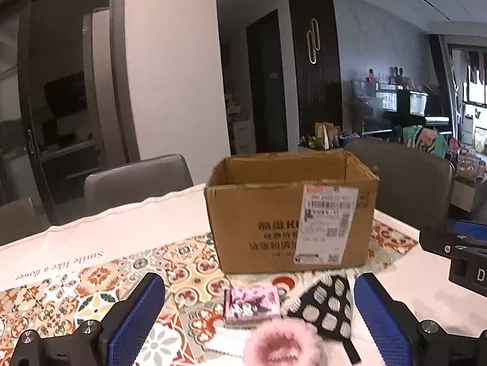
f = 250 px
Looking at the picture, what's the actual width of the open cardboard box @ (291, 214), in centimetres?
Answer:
23.1 centimetres
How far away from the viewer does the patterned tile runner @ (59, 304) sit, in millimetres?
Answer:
311 millimetres
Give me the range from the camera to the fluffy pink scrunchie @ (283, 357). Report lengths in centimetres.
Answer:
22.4 centimetres
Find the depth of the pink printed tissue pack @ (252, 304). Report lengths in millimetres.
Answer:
290 millimetres
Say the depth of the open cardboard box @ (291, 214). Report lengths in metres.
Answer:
0.329 metres
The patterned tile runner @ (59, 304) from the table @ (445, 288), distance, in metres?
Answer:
0.641 metres
